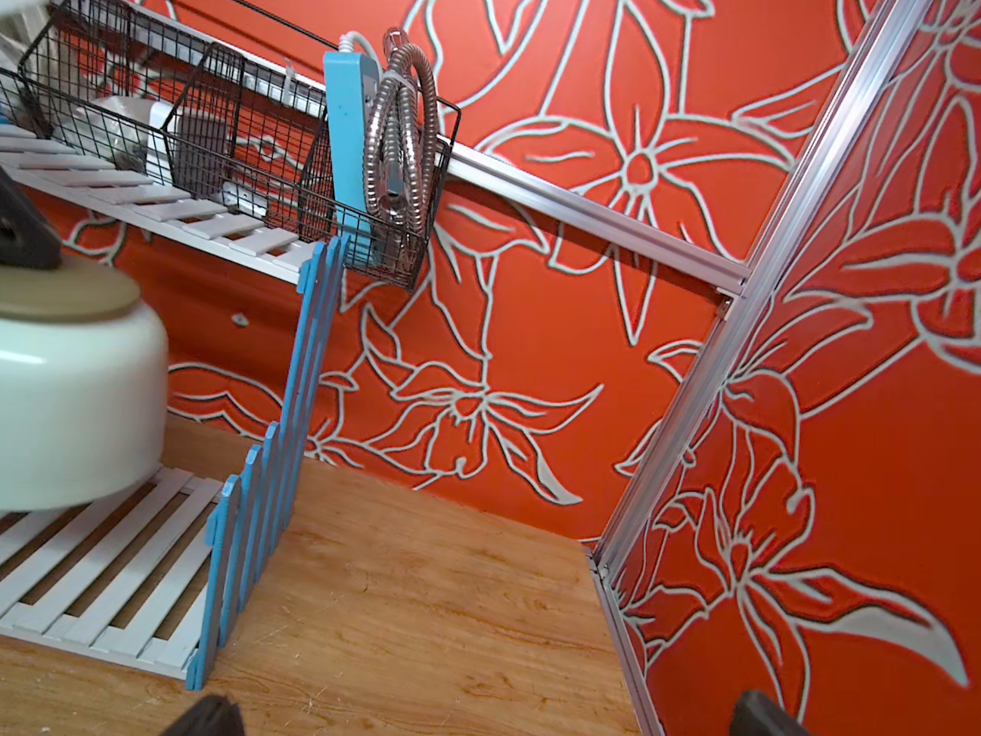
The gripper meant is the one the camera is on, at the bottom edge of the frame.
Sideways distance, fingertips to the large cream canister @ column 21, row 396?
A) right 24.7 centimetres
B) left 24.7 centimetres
B
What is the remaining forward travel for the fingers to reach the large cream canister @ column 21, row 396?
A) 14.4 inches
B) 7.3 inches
B
